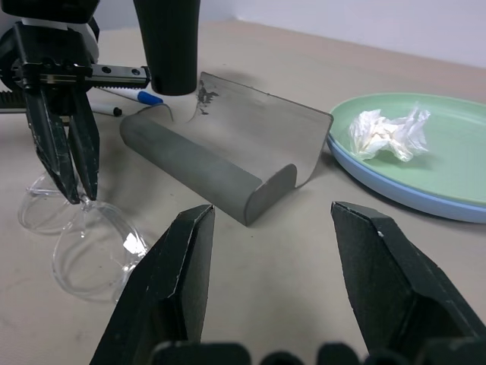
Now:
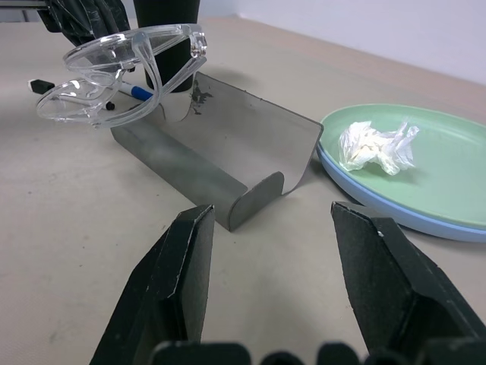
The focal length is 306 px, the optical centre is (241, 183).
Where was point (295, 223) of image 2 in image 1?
[311, 214]
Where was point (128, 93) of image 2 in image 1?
[134, 98]
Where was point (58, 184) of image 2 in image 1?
hidden
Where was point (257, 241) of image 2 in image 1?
[274, 234]
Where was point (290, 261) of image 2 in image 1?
[309, 251]
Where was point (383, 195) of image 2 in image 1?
[398, 181]
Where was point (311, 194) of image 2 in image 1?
[325, 185]
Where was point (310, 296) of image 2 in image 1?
[333, 285]
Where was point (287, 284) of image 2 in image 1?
[308, 274]
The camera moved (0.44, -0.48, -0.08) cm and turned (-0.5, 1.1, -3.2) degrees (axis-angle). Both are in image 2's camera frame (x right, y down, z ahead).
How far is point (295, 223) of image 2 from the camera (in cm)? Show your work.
In image 1: (311, 214)
Lens distortion: small
Corrected for the turn = (311, 214) rotated by (0.5, -1.1, 3.2) degrees = (303, 215)
Parallax in x = 303 - 295 = 8 px, too small to triangulate
Depth by eye ≈ 18.0 cm
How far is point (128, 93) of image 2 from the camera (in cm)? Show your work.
In image 1: (134, 98)
Lens distortion: small
Corrected for the turn = (134, 98) rotated by (0.5, -1.1, 3.2) degrees = (132, 88)
Parallax in y = 88 - 93 = -5 px, too small to triangulate
Depth by eye ≈ 27.8 cm
